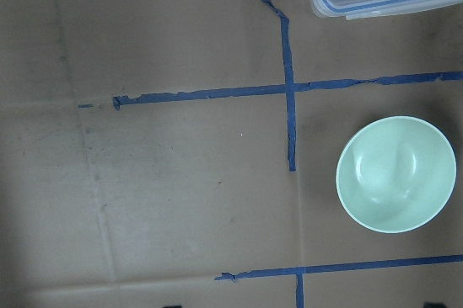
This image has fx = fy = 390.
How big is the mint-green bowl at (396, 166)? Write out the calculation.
Actual size ≈ 13.3 cm
Edges: (336, 174), (455, 174)
Size in pixels = 455 - 336 = 119 px
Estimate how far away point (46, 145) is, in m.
0.469
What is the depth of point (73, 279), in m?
0.516
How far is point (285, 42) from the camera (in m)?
0.449
